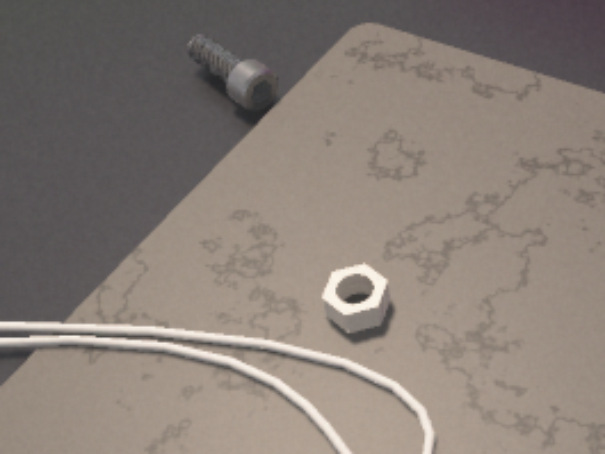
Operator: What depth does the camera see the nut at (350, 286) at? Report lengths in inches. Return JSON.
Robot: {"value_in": 14.2}
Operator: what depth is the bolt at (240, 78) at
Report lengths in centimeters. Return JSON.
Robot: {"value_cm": 42.9}
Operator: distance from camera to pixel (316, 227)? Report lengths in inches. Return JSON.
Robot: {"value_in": 15.2}
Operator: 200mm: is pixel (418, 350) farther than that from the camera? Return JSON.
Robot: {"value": true}
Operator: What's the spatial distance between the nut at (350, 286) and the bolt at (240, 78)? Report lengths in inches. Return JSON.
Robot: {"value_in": 4.4}
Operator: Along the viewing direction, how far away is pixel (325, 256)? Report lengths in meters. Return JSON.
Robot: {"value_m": 0.377}
